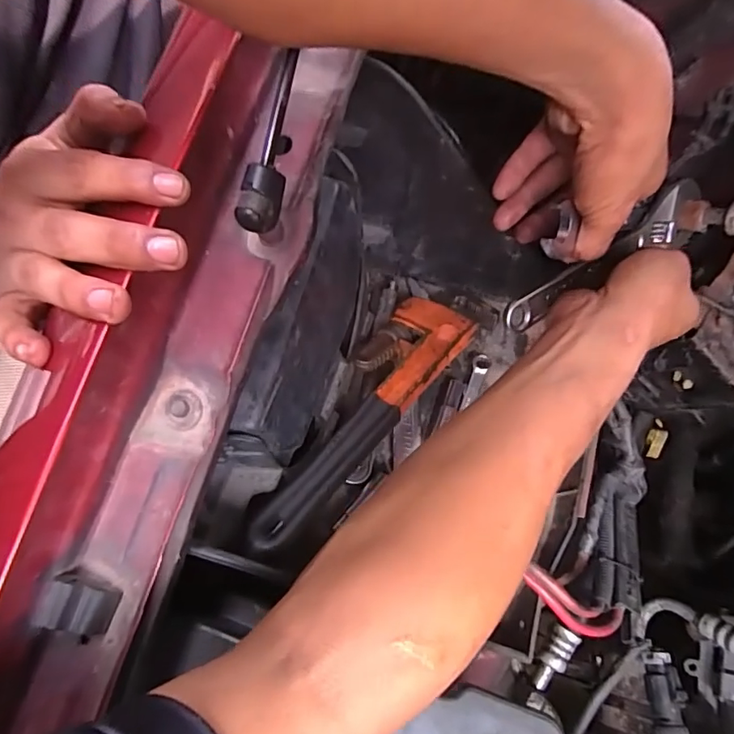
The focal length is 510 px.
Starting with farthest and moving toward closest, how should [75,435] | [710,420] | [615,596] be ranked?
[710,420]
[615,596]
[75,435]

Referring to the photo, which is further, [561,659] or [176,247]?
[561,659]

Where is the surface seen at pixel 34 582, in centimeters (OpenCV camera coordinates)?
(-14.1, 9.2, 20.5)

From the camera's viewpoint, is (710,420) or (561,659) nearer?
(561,659)

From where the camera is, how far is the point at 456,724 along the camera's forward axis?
10.28 inches

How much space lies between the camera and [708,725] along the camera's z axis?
0.41 m

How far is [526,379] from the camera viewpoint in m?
0.27

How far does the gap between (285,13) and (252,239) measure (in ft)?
0.33

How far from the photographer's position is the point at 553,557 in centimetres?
38.5

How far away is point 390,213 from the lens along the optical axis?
1.480ft

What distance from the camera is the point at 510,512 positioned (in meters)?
0.22

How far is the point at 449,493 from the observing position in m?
0.23

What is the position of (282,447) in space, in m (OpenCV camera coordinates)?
(-0.055, 0.054, 0.325)

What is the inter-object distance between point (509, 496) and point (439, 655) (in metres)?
0.07

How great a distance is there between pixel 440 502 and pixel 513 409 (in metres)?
0.07

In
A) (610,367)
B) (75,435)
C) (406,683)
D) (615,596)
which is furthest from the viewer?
(615,596)

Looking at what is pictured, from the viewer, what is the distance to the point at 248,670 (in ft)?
0.59

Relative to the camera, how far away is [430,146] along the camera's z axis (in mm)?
383

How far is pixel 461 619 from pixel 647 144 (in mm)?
247

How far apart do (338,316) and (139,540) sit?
8.28 inches

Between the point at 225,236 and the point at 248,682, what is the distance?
211 millimetres

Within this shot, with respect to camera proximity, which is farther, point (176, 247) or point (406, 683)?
point (176, 247)

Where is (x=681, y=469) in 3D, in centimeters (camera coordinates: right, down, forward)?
(39.0, 13.0, 61.8)
